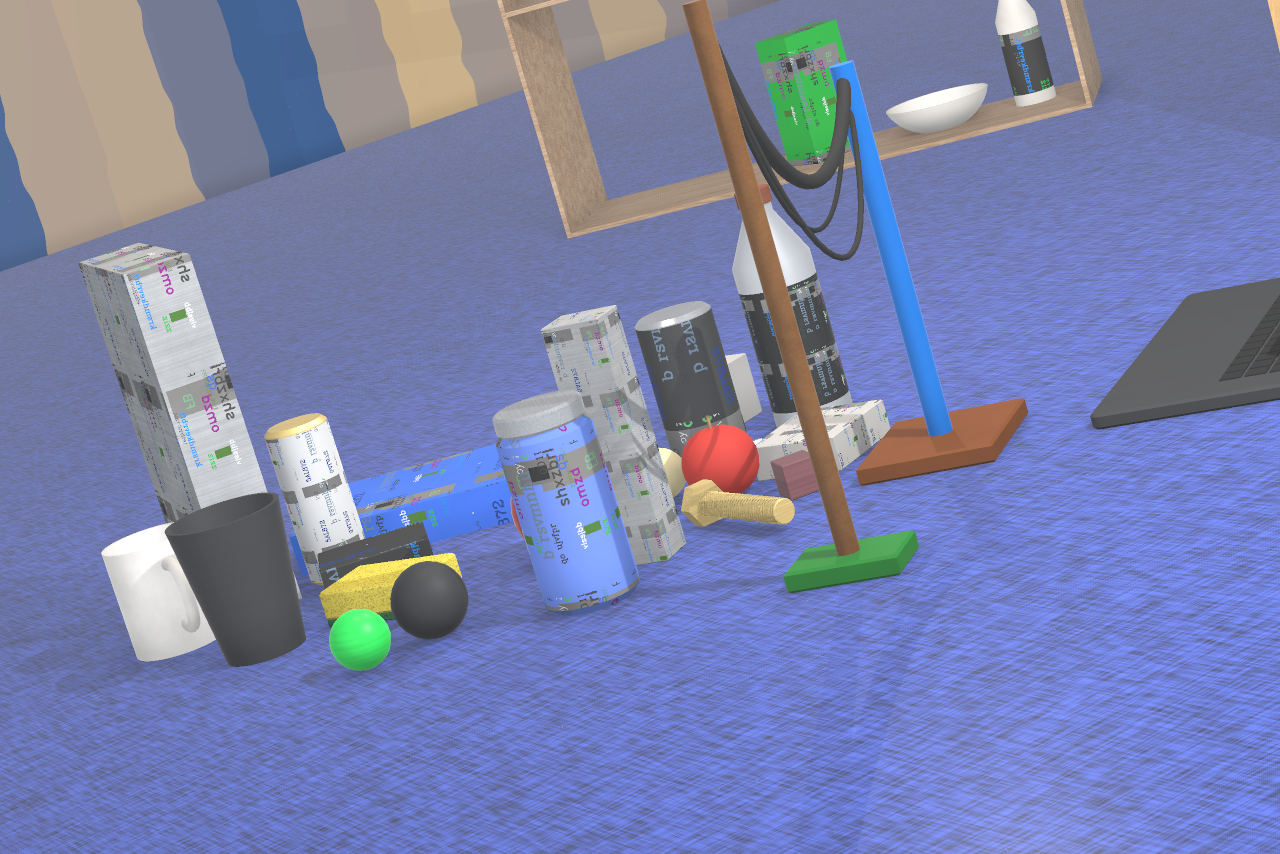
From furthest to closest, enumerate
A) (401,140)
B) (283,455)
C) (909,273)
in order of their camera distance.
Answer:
1. (401,140)
2. (283,455)
3. (909,273)

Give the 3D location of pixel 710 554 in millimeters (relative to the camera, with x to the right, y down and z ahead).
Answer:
(52, 93, 2038)

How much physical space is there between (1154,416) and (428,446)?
879mm

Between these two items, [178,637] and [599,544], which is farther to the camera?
[178,637]

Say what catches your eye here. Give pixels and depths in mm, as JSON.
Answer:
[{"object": "cup", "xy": [242, 576], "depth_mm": 2082}, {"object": "can", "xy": [688, 371], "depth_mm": 2308}]

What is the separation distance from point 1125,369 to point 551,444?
52.4cm

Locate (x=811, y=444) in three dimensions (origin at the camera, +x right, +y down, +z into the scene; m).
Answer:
(0.115, 0.012, 1.866)

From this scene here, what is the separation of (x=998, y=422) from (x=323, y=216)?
113.66 inches

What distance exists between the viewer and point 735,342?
9.064ft

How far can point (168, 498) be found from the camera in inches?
92.72

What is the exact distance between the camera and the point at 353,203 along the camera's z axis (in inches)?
193.44

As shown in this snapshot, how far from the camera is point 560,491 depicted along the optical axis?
1.956 metres

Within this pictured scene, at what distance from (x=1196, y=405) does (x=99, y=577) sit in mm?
1054

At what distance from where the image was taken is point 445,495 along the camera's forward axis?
2.311 metres

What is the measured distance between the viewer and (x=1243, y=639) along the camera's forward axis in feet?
5.101

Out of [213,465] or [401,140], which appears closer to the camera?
[213,465]

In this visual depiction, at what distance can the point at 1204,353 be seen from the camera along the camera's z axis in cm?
214.3

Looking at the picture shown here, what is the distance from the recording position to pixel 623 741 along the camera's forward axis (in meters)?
1.689
